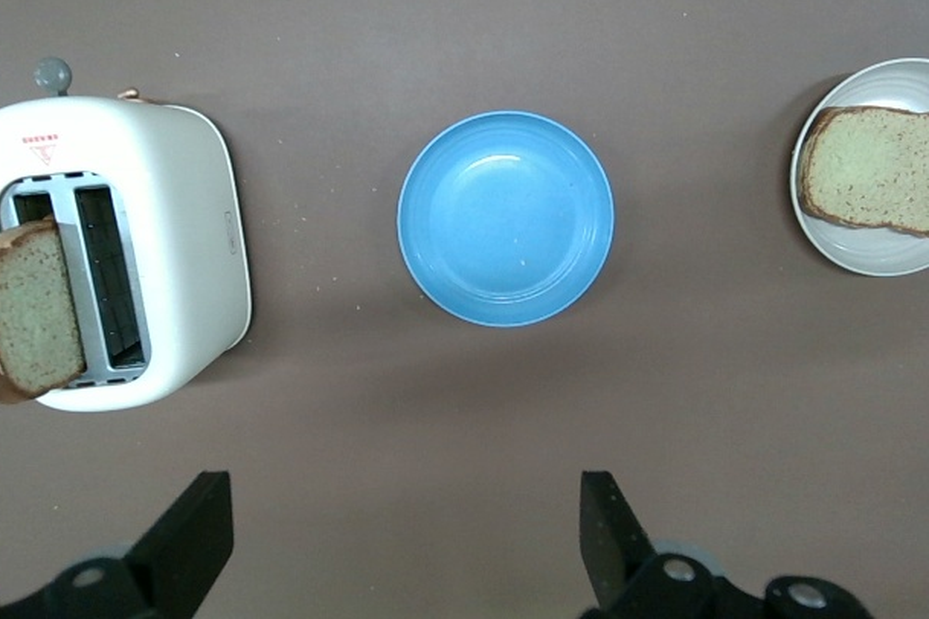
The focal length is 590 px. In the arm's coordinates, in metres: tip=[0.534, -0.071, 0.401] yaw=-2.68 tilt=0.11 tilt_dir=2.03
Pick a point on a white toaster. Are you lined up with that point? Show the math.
White toaster: pixel (133, 176)
Going straight down, the gripper lands at: (434, 241)
Error right in the picture ≈ -0.198 m
Error up in the picture ≈ 0.076 m
Picture right, in the arm's axes = (cos(yaw), sin(yaw)) = (cos(-2.68), sin(-2.68)) = (-0.895, -0.445)
Picture up, in the arm's axes = (-sin(yaw), cos(yaw)) = (0.445, -0.895)
Move = error right × picture right + error up × picture up = -0.198 × (-0.895, -0.445) + 0.076 × (0.445, -0.895) = (0.211, 0.020) m
Target = tip + move = (0.534, -0.071) + (0.211, 0.020) = (0.745, -0.051) m
Distance to move = √(0.211² + 0.020²) = 0.212 m
Lined up (within 0.02 m)? 0.212 ≥ 0.02, so no
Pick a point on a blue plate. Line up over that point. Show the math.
Blue plate: pixel (507, 200)
Going straight down, the gripper lands at: (434, 241)
Error right in the picture ≈ 0.069 m
Error up in the picture ≈ 0.037 m
Picture right, in the arm's axes = (cos(yaw), sin(yaw)) = (cos(-2.68), sin(-2.68)) = (-0.895, -0.445)
Picture up, in the arm's axes = (-sin(yaw), cos(yaw)) = (0.445, -0.895)
Move = error right × picture right + error up × picture up = 0.069 × (-0.895, -0.445) + 0.037 × (0.445, -0.895) = (-0.045, -0.064) m
Target = tip + move = (0.534, -0.071) + (-0.045, -0.064) = (0.489, -0.135) m
Distance to move = √((-0.045)² + (-0.064)²) = 0.078 m
Lined up before the move (within 0.02 m)? 0.078 ≥ 0.02, so no
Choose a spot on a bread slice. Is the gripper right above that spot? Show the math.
Bread slice: pixel (16, 325)
Going straight down, the gripper lands at: (434, 241)
Error right in the picture ≈ -0.254 m
Error up in the picture ≈ -0.011 m
Picture right, in the arm's axes = (cos(yaw), sin(yaw)) = (cos(-2.68), sin(-2.68)) = (-0.895, -0.445)
Picture up, in the arm's axes = (-sin(yaw), cos(yaw)) = (0.445, -0.895)
Move = error right × picture right + error up × picture up = -0.254 × (-0.895, -0.445) + (-0.011) × (0.445, -0.895) = (0.222, 0.123) m
Target = tip + move = (0.534, -0.071) + (0.222, 0.123) = (0.756, 0.052) m
Distance to move = √(0.222² + 0.123²) = 0.254 m
Lined up (within 0.02 m)? 0.254 ≥ 0.02, so no
